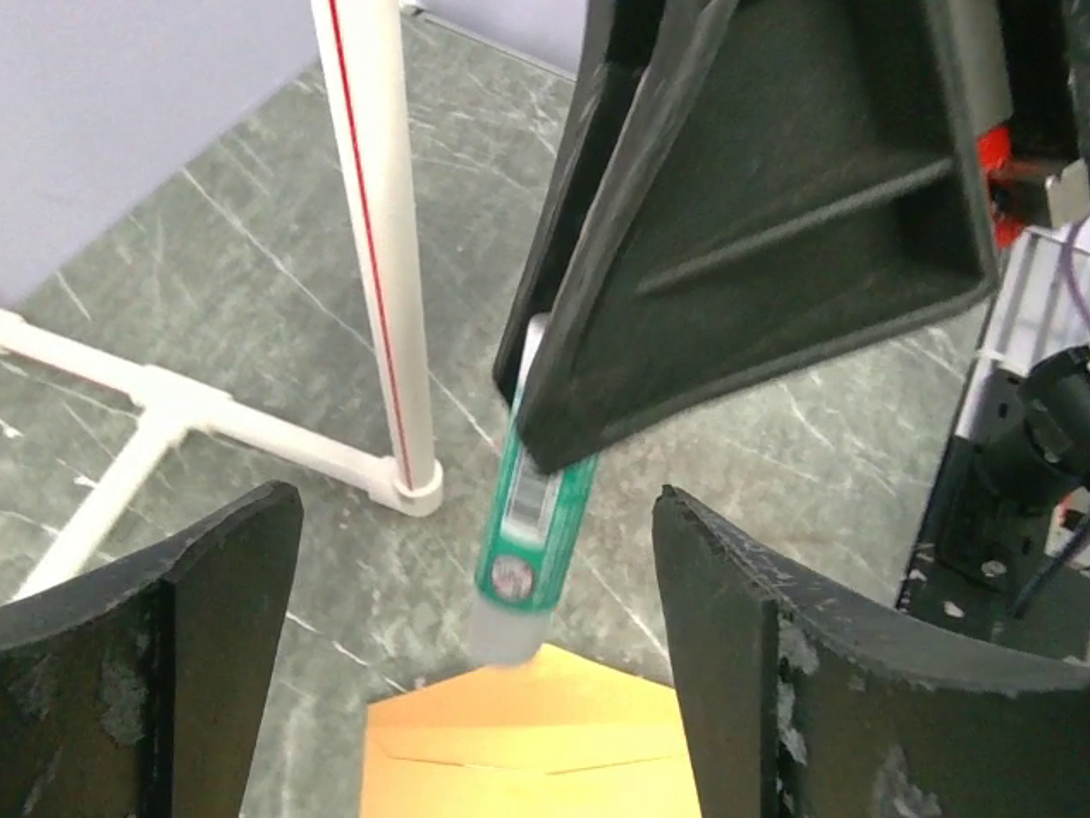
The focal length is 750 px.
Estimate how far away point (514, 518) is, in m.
0.148
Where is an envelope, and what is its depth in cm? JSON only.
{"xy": [542, 739], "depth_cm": 46.2}
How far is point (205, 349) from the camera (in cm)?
59.5
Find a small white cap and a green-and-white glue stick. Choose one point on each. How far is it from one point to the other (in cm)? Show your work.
Small white cap: pixel (506, 633), depth ≈ 15.8 cm
Green-and-white glue stick: pixel (542, 500), depth ≈ 14.4 cm
Gap in the image plane ≈ 3.1 cm
Depth gap = 15.8 - 14.4 = 1.4 cm
Straight-line distance = √(gap in the image plane² + depth gap²) = √(3.1² + 1.4²) = 3.4 cm
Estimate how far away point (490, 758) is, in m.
0.455
